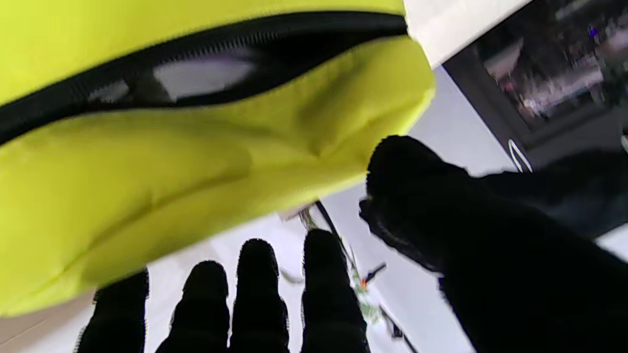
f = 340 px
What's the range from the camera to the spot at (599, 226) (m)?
Close to 0.220 meters.

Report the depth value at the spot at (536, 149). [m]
It's roughly 0.973 meters from the lens.

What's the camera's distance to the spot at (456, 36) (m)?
Around 0.622 meters.

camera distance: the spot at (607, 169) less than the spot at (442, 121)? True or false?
True.

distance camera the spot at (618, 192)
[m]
0.214 meters or so.

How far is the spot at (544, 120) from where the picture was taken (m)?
0.952 meters from the camera.

